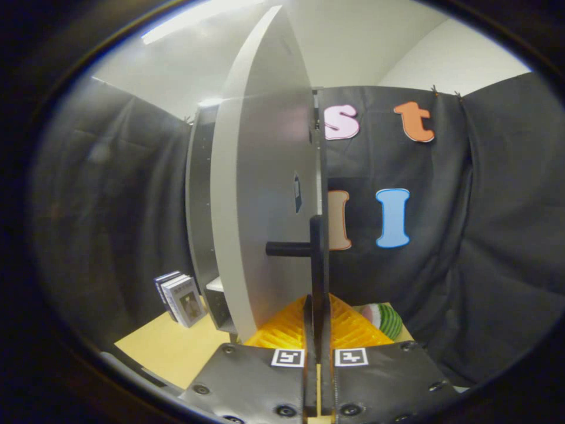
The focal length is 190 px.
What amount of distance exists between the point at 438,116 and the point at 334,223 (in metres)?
0.812

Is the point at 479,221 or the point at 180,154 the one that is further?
the point at 180,154

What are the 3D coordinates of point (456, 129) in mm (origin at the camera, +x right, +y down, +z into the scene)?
(783, -475, 546)

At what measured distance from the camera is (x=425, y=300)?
744 mm

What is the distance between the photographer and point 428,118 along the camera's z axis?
0.617m

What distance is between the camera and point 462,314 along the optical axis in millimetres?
542

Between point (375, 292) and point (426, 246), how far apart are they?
0.367 meters

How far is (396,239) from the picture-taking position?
0.740 meters

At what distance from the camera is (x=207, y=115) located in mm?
504

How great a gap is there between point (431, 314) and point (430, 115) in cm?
128.3

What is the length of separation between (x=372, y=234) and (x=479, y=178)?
2.033 feet

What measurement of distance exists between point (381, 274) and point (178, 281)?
91.4cm

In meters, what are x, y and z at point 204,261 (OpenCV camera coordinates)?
(-0.241, 0.165, 0.533)

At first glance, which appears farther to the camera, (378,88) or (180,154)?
(180,154)

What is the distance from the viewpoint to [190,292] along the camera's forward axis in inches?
27.91

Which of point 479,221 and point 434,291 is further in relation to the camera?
point 434,291

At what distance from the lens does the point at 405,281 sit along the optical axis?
29.38 inches

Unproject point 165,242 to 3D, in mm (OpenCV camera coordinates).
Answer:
(-669, 183, 930)

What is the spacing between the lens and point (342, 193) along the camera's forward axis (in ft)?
2.602

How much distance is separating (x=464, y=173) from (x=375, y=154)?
1.520 feet

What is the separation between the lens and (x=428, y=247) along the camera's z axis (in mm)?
685
